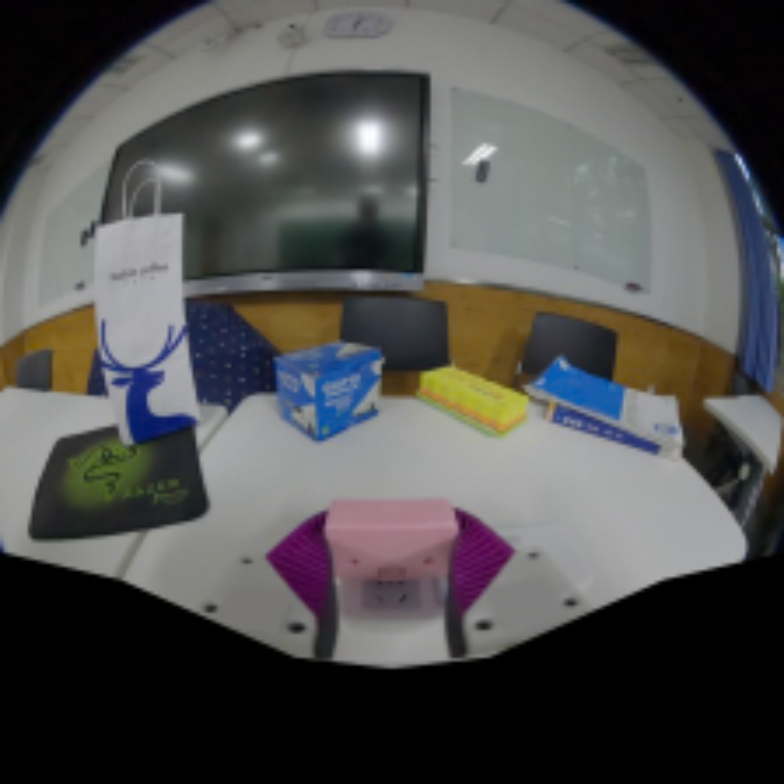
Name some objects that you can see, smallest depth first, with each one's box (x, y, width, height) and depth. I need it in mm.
- blue cardboard box: [276, 343, 109, 98], 339 mm
- blue and white paper pack: [525, 357, 161, 98], 379 mm
- yellow tissue pack: [416, 368, 112, 66], 395 mm
- blue cardboard box: [546, 402, 116, 53], 411 mm
- black chair: [518, 312, 98, 70], 1127 mm
- glass whiteboard: [452, 91, 199, 199], 1175 mm
- black chair: [340, 298, 112, 73], 1185 mm

